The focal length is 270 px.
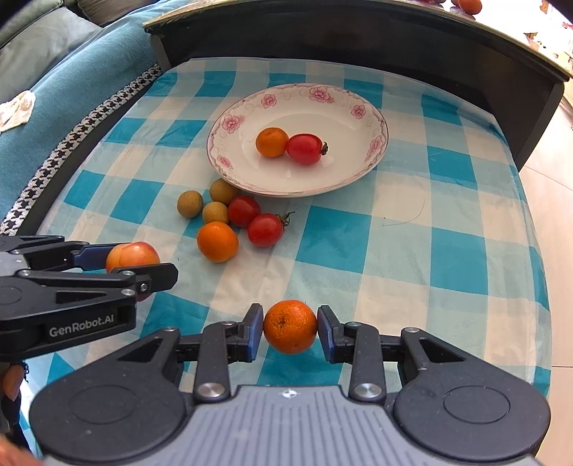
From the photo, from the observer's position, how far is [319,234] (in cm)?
22.7

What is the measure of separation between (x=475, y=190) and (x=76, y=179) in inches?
20.15

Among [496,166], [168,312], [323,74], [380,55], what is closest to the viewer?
[168,312]

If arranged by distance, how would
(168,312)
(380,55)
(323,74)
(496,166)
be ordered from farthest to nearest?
1. (323,74)
2. (380,55)
3. (496,166)
4. (168,312)

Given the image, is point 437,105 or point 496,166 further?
point 437,105

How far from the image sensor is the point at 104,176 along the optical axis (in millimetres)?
288

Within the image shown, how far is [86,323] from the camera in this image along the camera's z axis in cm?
7.8

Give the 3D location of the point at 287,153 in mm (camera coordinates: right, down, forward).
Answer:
(-3, -100, 266)

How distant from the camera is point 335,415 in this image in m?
0.05

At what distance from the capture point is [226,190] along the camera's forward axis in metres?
0.23

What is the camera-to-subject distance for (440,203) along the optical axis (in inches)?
8.79

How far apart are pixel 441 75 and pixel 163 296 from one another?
1.397 feet

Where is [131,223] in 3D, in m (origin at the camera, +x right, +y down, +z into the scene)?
(-0.172, -0.029, 0.252)

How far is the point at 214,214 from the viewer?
0.23m

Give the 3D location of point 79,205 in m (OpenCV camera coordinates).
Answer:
(-0.281, -0.059, 0.270)

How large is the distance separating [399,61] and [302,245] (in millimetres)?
287

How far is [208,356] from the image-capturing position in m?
0.07

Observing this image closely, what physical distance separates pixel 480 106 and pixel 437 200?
0.21 metres

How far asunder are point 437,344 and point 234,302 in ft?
0.53

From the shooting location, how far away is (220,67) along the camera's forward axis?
341 millimetres

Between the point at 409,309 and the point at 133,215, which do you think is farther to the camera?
the point at 133,215

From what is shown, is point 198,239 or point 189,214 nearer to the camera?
point 198,239

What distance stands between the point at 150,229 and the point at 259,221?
0.12m
